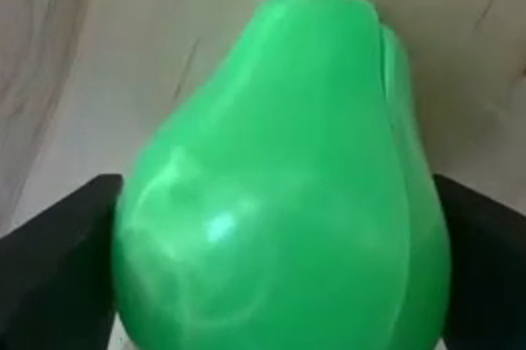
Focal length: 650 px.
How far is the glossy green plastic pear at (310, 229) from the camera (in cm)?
8.5
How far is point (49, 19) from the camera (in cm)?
11.4
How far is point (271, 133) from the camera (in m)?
0.082
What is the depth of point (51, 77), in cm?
11.8
